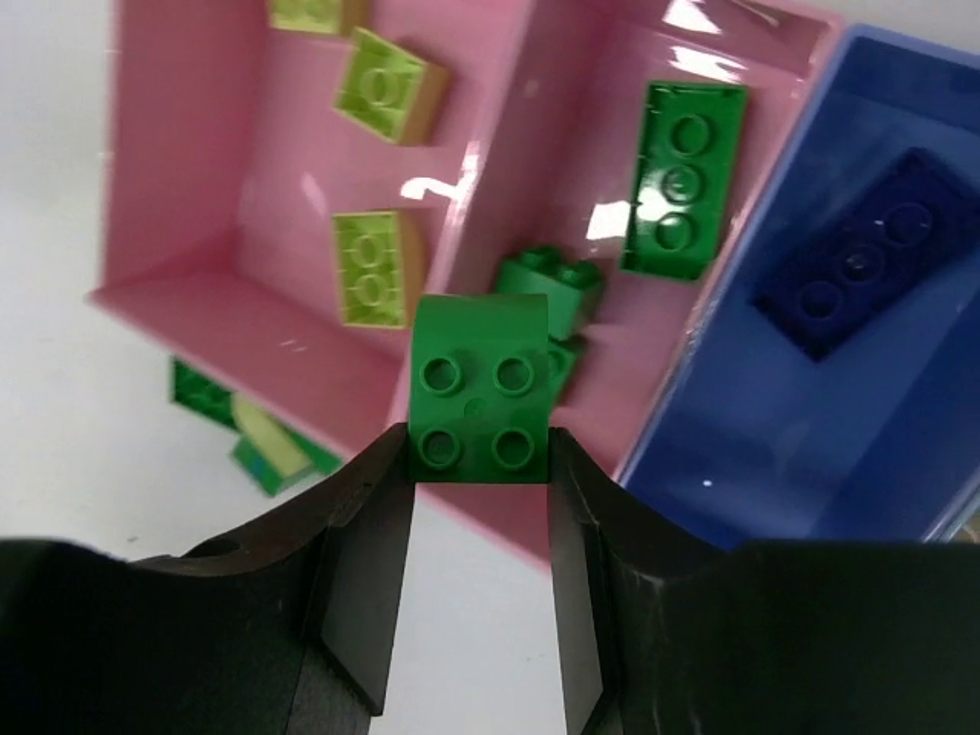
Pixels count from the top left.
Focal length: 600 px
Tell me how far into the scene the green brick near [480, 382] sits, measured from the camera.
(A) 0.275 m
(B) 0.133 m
(B) 0.133 m
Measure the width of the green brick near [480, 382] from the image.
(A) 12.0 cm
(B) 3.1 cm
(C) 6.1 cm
(B) 3.1 cm
